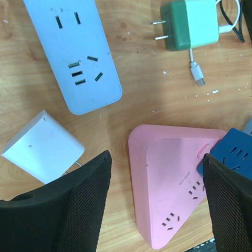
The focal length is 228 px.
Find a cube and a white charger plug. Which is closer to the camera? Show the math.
Cube: pixel (251, 160), depth: about 19.9 cm
White charger plug: pixel (42, 146), depth: about 16.5 cm
Compare the depths: 16.5 < 19.9
Closer: white charger plug
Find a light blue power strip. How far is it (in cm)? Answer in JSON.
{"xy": [78, 52], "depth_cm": 16.0}
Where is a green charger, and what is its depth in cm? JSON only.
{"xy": [190, 23], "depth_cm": 19.3}
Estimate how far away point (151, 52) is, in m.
0.21
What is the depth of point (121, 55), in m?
0.20
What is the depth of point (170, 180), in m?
0.21
